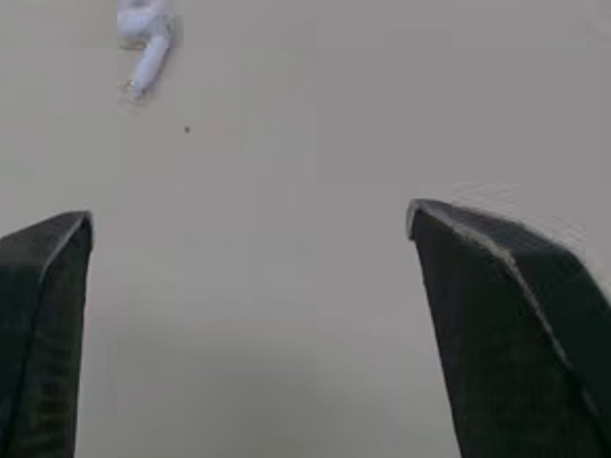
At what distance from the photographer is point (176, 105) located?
215 millimetres

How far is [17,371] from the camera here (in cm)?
6.4

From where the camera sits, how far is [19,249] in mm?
79

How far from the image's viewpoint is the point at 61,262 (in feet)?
0.262

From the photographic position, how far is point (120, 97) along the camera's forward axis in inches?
8.38

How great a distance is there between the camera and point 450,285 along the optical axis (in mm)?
95

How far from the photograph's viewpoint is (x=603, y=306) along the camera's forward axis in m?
0.074

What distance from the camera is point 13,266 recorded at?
0.074 metres

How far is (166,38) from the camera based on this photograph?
0.736 ft

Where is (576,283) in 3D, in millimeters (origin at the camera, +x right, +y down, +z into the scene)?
(24, 5, 77)
